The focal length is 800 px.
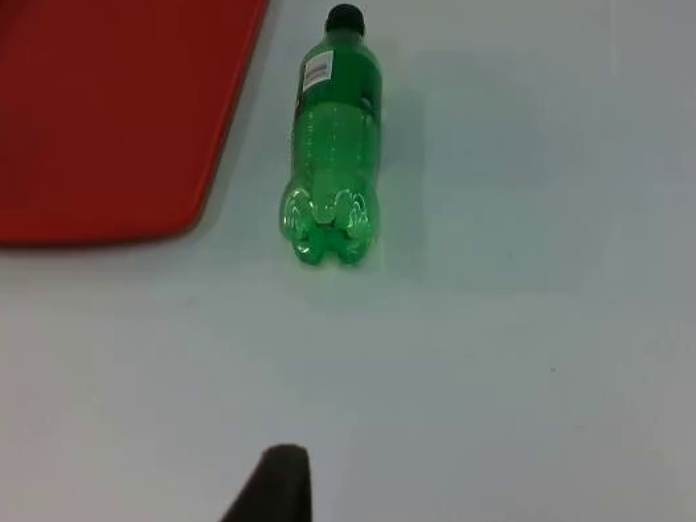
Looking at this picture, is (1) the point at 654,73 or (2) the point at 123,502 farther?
(1) the point at 654,73

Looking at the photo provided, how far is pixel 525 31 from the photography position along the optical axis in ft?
2.196

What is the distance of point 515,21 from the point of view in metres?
0.679

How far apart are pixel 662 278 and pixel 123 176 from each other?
0.364 m

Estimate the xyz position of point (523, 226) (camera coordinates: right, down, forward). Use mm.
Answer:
(114, -22, 525)

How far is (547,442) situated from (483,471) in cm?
3.8

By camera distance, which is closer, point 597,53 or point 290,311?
point 290,311

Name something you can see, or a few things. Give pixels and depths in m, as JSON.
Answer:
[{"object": "tray", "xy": [69, 99], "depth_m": 0.636}]

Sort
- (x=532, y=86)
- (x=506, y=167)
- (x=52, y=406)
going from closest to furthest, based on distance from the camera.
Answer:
(x=52, y=406)
(x=506, y=167)
(x=532, y=86)

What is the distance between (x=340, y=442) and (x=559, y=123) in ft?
0.980

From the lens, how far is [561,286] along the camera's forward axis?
49.0 centimetres

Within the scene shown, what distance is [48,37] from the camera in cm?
69.5

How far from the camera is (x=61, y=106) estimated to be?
0.630 m

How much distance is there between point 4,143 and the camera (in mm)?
605

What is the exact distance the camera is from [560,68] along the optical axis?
633mm

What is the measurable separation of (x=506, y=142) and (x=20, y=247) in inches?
13.43

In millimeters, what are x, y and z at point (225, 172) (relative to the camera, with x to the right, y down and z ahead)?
(-87, -63, 575)

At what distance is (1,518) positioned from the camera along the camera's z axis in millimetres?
411
